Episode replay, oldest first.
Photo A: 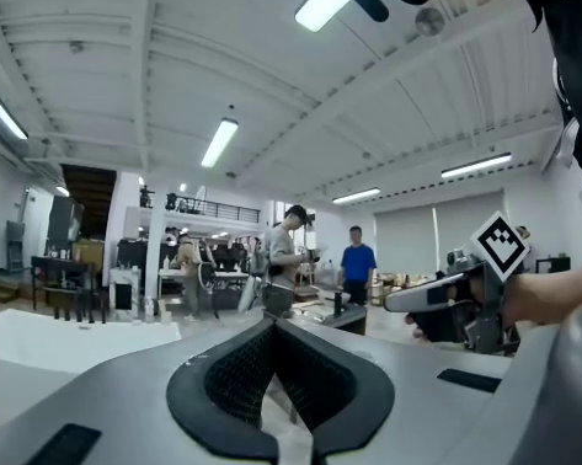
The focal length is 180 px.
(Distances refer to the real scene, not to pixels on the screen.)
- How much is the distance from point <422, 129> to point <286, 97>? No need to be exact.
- Approx. 1.9 m
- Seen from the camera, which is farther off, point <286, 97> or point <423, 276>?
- Point <423, 276>
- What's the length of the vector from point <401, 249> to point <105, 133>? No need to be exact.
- Approx. 6.8 m
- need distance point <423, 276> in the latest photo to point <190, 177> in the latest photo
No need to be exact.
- Approx. 6.0 m
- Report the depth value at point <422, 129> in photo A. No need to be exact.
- Approx. 2.1 m
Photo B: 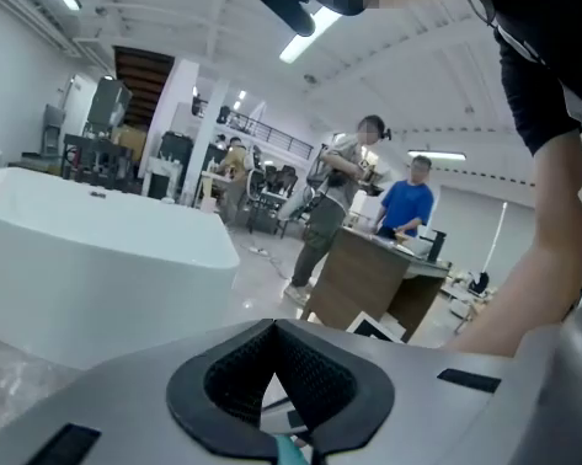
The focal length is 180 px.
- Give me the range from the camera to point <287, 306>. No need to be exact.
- Approx. 1.6 m
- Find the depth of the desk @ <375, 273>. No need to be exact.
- Approx. 0.9 m
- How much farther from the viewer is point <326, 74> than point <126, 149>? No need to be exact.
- Approx. 0.4 m
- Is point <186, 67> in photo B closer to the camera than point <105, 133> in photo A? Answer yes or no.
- No
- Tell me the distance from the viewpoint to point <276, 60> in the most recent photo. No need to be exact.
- Approx. 2.3 m
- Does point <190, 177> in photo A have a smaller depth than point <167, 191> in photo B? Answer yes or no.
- No
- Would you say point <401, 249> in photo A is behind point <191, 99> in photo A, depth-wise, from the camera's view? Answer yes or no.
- Yes
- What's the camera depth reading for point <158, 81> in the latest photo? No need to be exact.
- Approx. 2.5 m
